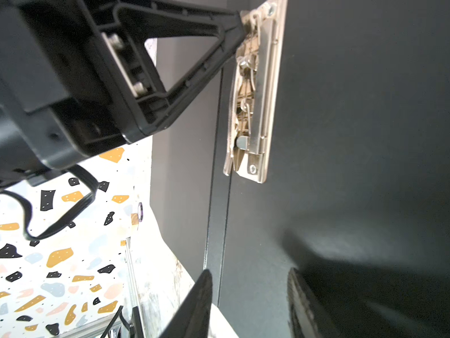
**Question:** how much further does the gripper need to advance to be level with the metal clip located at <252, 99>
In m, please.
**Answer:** 0.06 m

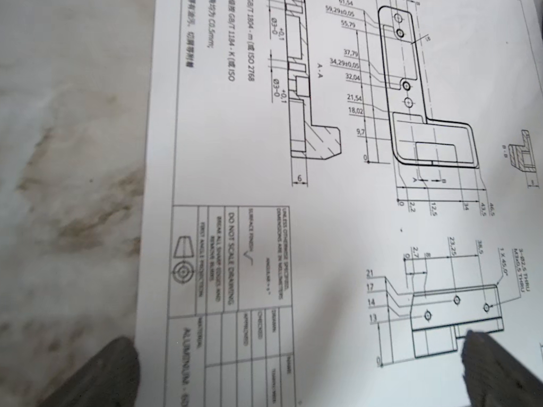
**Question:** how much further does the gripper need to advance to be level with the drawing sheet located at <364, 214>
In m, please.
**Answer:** 0.05 m

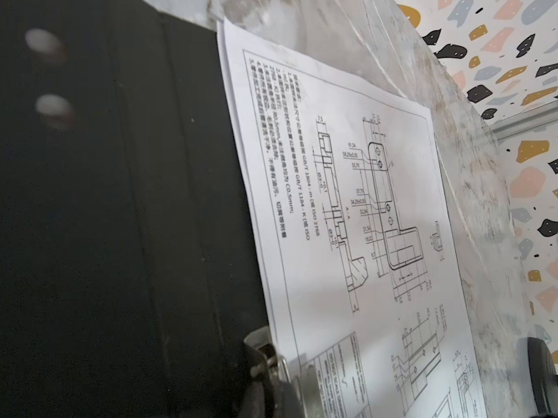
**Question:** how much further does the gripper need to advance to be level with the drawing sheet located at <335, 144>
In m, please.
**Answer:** 0.10 m

